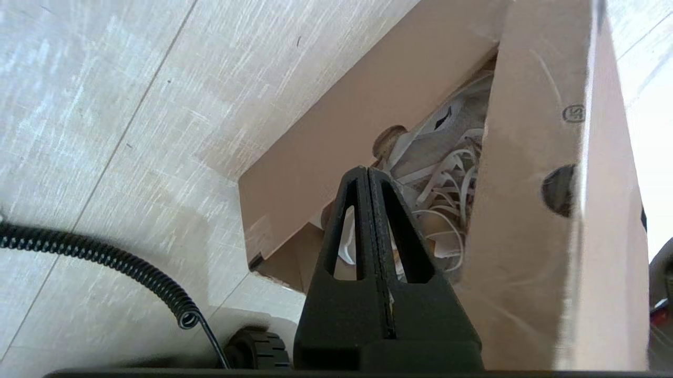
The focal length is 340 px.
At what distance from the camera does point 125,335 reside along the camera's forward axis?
0.474m

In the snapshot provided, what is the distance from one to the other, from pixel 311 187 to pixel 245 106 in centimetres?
12.2

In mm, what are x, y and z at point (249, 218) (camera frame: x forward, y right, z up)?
(321, -80, -24)

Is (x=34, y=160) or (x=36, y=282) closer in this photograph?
(x=34, y=160)

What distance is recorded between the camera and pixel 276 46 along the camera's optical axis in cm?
31.0

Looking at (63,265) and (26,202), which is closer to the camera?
(26,202)

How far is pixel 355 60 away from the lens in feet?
1.099

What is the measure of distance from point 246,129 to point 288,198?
0.103 metres

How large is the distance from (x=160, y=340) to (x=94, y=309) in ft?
0.369

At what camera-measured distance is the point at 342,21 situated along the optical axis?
1.029 feet

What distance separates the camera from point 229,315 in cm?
51.9

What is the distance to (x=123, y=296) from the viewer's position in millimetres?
431

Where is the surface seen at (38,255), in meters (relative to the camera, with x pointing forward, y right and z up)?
(0.359, -0.313, -0.067)

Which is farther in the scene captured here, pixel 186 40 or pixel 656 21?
pixel 656 21

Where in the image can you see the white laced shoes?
(441, 157)

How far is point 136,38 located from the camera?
272 mm

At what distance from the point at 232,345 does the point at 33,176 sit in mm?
338

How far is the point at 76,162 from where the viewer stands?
31.5 centimetres
